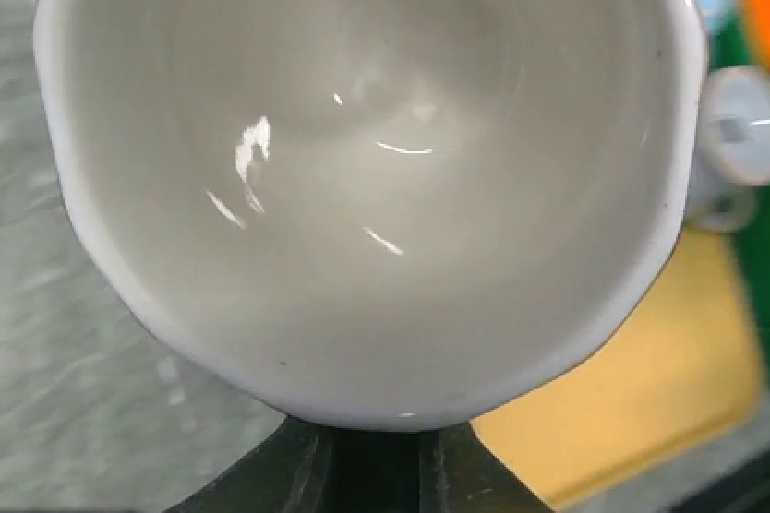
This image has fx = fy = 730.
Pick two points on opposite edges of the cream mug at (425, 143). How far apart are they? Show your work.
Actual size ≈ 8.5 cm
Endpoints: (52, 143), (691, 143)
Apparent size = 691 - 52 = 639 px
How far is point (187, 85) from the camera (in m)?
0.11
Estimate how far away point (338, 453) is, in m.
0.10
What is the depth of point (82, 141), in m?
0.10
